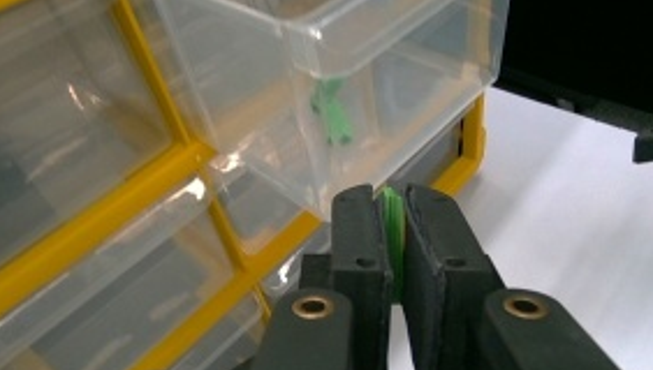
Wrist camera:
(1) Need to know if pixel 75,49 is further from the camera than pixel 121,262. Return a boolean.
Solution: false
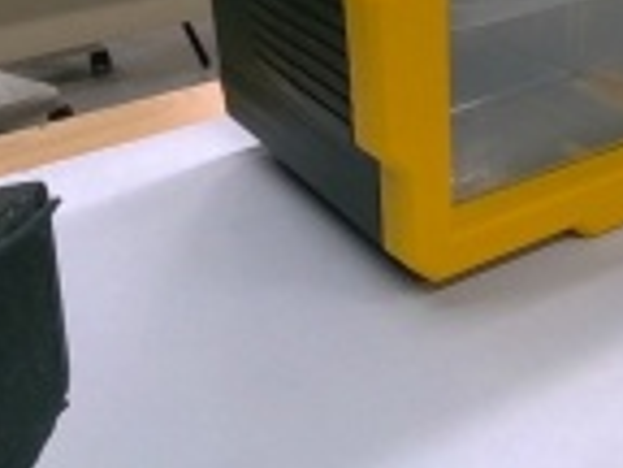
(2) Need to know if pixel 305,75 is further from the camera than pixel 188,461. Return a boolean.
Solution: true
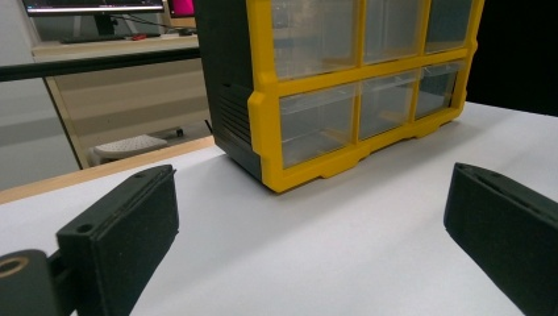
(3) Need to know if pixel 536,186 is further from the camera than pixel 540,266. Return a boolean.
Solution: true
